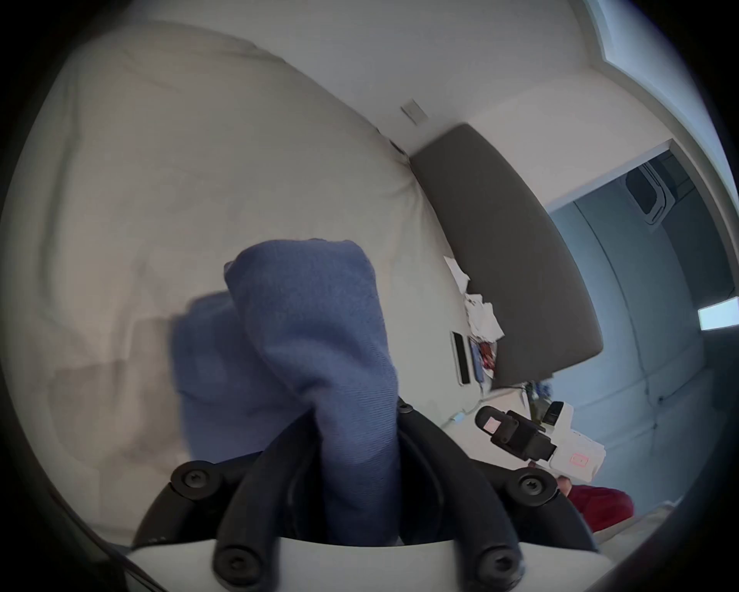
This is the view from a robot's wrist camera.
Quick one: depth of pixel (x=178, y=272)?
[A] 27.8 centimeters
[B] 15.6 centimeters
[C] 8.8 centimeters
[B] 15.6 centimeters
What's the spatial distance between pixel (x=251, y=180) and pixel (x=178, y=272)?
[A] 18.7 centimeters
[B] 35.4 centimeters
[A] 18.7 centimeters
Camera-to-pixel (x=373, y=119) range?
[A] 35.2 centimeters
[B] 103.9 centimeters
[C] 178.6 centimeters
[D] 60.5 centimeters
[B] 103.9 centimeters
What's the spatial distance between pixel (x=442, y=376) and pixel (x=373, y=119)?
[A] 138.6 centimeters
[B] 242.2 centimeters
[A] 138.6 centimeters
From where this photo was taken, how far away is pixel (x=251, y=180)?
[A] 41.9 centimeters
[B] 26.7 centimeters
[B] 26.7 centimeters
